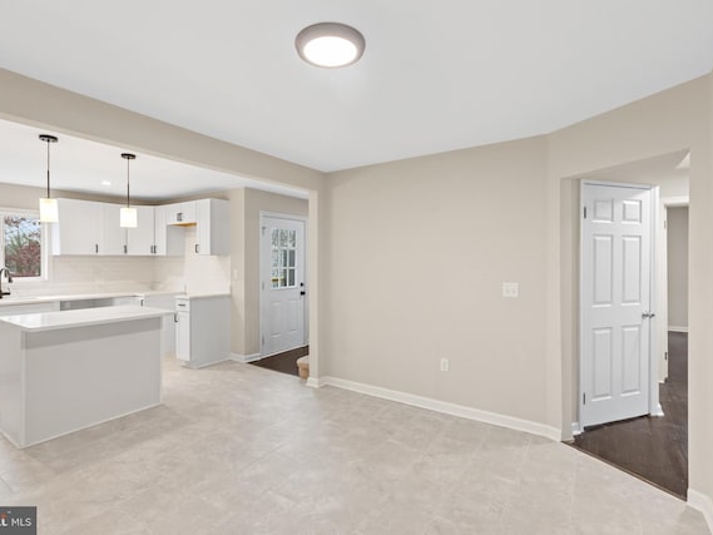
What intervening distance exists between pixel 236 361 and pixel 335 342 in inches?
70.5

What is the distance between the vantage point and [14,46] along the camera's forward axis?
72.1 inches

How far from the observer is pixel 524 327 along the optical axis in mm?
3202

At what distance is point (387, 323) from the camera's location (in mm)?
3945

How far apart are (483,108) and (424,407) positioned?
2.66 metres

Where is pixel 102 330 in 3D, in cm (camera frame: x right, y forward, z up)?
(-221, 329, -54)

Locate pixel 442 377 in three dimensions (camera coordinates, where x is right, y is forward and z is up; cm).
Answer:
(81, 361, -104)

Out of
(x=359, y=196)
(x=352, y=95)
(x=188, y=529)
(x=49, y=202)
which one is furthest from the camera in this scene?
(x=359, y=196)

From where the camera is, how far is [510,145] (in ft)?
10.6

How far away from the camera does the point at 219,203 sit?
17.4ft

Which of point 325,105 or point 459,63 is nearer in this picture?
point 459,63

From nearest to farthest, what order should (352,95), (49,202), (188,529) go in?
(188,529), (352,95), (49,202)

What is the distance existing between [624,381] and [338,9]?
3682 millimetres

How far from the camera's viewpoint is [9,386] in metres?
2.98

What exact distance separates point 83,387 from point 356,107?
314cm

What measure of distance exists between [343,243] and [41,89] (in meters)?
2.78

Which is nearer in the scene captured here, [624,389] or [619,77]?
[619,77]

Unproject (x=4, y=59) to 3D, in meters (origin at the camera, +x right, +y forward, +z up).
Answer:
(-1.81, 1.94, 1.07)

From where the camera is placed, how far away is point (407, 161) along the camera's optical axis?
12.4 ft

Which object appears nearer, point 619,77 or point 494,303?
point 619,77

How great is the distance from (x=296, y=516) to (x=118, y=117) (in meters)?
2.71

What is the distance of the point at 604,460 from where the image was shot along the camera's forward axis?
108 inches

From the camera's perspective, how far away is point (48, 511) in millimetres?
2097
